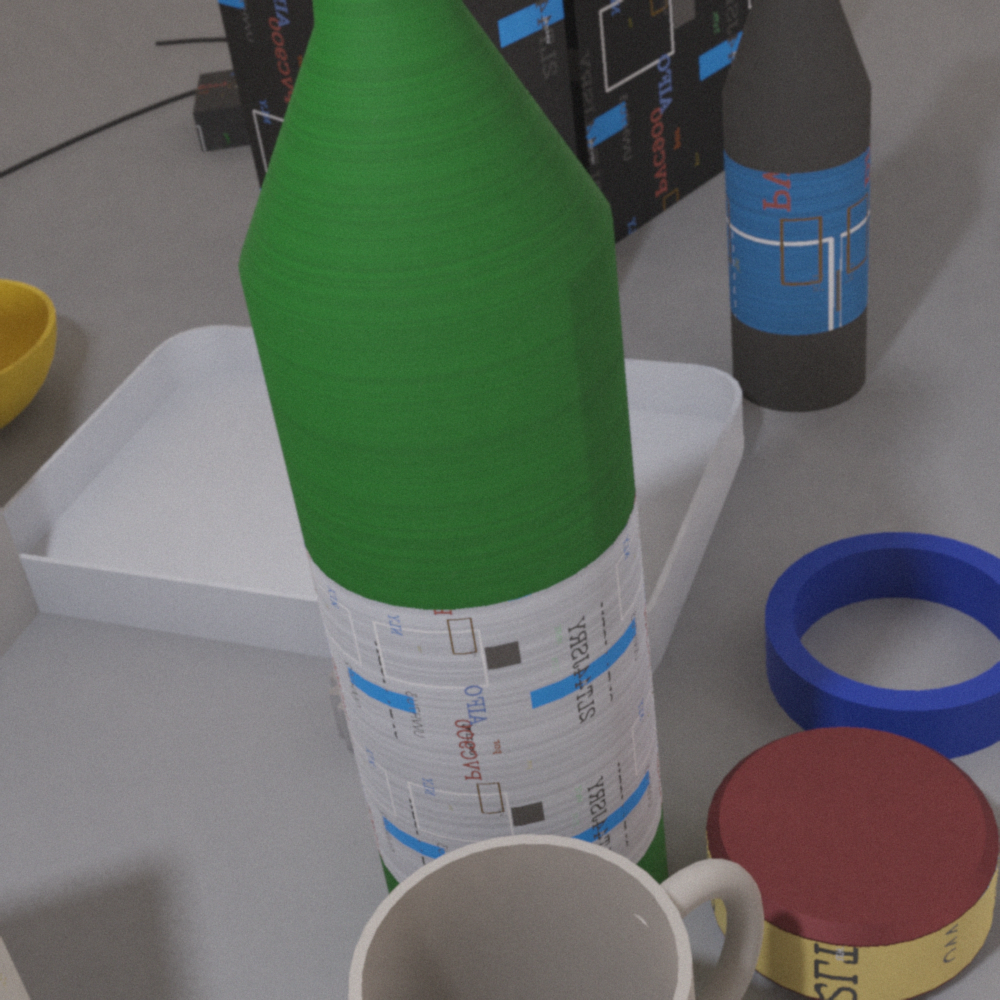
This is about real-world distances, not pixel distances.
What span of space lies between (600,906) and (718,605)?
221mm

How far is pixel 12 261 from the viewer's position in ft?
3.05

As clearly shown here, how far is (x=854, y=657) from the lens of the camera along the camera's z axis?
578 millimetres

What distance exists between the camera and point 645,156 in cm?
85.1

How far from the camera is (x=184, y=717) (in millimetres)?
594

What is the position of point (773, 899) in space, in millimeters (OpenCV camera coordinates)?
(77, 113, 451)

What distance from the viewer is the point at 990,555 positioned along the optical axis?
0.58 metres

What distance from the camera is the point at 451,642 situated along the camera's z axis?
0.39 m

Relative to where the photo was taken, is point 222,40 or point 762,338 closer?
point 762,338

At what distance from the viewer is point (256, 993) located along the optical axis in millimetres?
489

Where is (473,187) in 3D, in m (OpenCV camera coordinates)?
(-0.006, -0.066, 0.336)

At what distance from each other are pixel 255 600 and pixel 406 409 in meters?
0.27

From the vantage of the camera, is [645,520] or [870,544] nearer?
[870,544]

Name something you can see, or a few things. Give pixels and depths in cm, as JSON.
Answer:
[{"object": "can", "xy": [859, 862], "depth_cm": 45.8}]

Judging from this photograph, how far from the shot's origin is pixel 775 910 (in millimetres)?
450

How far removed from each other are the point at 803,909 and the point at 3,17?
1.11m

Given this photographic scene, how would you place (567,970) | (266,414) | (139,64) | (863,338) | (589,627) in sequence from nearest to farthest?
(589,627) < (567,970) < (863,338) < (266,414) < (139,64)

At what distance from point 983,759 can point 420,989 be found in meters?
0.22
